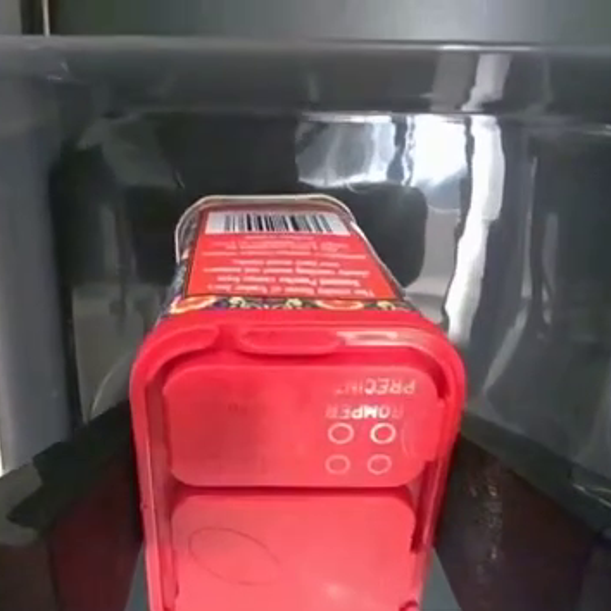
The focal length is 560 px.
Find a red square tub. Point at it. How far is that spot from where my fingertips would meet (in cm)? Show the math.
Where the fingertips would meet: at (282, 413), depth: about 11.0 cm
Red square tub: at (287, 434), depth: about 7.7 cm
Forward = object depth - fingertip depth = 7.7 - 11.0 = -3.3 cm
Right of the fingertips: about -0.2 cm
Down from the fingertips: about -0.3 cm
Straight-line distance = sqrt(forward^2 + right^2 + down^2) = sqrt((-3.3)^2 + (-0.2)^2 + (-0.3)^2) = 3.3 cm
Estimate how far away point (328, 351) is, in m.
0.074
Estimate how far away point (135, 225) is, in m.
0.170
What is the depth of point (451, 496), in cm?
8.5
